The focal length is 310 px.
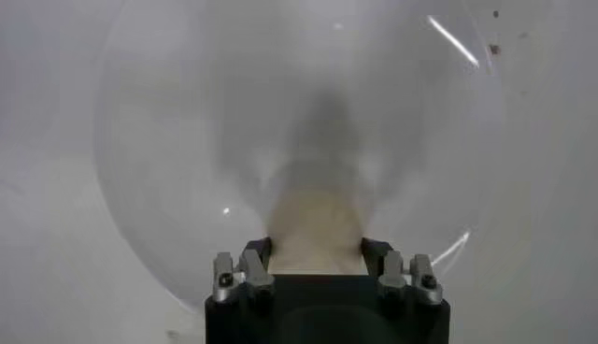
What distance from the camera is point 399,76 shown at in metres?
0.248

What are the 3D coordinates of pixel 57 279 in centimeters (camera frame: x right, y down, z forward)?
(-19.9, 8.6, 24.7)

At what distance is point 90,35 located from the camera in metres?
0.234

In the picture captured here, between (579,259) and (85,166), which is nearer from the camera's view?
(85,166)

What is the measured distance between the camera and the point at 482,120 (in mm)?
256

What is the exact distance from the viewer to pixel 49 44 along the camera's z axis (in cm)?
23.2

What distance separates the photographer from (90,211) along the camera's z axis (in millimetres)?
245

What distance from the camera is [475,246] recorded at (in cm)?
27.2

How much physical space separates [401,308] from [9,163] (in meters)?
0.298

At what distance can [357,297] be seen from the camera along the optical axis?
14.8 centimetres

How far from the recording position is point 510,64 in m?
0.266

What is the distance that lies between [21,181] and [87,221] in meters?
0.056

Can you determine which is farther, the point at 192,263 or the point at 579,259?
the point at 579,259

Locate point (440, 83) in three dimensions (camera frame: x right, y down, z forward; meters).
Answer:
(0.112, -0.073, 0.247)

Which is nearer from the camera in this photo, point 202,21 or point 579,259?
point 202,21

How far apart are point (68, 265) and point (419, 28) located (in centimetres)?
33.9

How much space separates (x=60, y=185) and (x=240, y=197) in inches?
5.62

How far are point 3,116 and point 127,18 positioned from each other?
0.125 m

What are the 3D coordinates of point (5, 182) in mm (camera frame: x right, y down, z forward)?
(-232, 7, 237)

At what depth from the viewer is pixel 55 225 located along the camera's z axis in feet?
0.799

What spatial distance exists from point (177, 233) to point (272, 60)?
0.504ft
